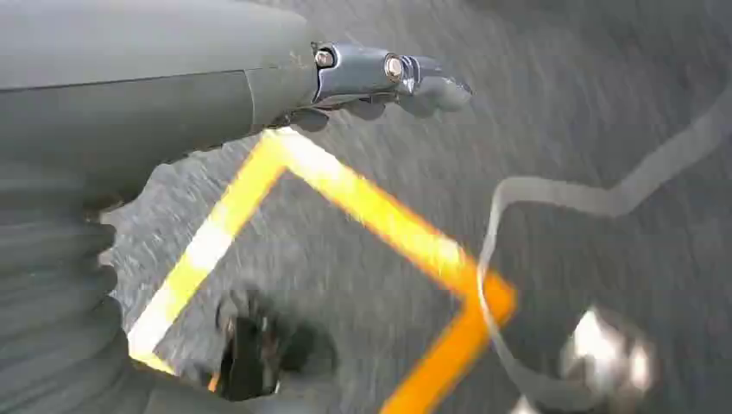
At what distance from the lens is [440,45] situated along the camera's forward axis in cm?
49.9

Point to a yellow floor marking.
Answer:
(362, 203)
